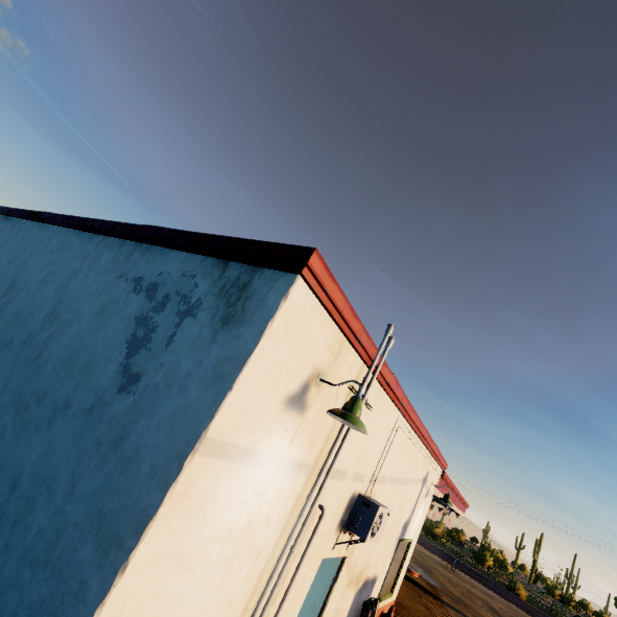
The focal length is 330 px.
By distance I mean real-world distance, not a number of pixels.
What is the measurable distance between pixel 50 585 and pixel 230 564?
146cm

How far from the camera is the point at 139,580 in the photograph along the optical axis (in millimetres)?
2359

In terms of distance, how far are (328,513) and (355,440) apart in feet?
3.56

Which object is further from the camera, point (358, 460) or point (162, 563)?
point (358, 460)

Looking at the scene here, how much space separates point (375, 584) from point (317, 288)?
26.6ft

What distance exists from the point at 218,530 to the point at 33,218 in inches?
347

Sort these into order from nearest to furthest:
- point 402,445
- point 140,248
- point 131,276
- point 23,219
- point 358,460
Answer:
point 131,276 → point 140,248 → point 358,460 → point 402,445 → point 23,219

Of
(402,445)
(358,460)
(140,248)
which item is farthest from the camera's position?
(402,445)

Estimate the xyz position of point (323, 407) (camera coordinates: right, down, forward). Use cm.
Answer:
(17, 118, 393)

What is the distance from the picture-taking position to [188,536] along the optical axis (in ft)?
8.70

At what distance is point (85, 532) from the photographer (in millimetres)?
2534

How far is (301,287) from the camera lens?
3114 millimetres

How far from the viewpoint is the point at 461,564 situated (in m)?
30.5

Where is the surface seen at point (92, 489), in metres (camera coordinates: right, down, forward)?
(-1.84, 1.54, 2.74)

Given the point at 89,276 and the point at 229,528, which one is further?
the point at 89,276

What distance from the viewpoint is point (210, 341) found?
3091 millimetres

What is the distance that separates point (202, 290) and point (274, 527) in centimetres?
275

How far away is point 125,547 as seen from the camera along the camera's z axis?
2.32 meters

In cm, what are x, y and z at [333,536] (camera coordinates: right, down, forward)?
(38, 351, 505)

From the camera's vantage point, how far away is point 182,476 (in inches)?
97.3

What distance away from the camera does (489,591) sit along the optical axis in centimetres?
2422

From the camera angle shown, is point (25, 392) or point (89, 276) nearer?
point (25, 392)

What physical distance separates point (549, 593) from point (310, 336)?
215ft
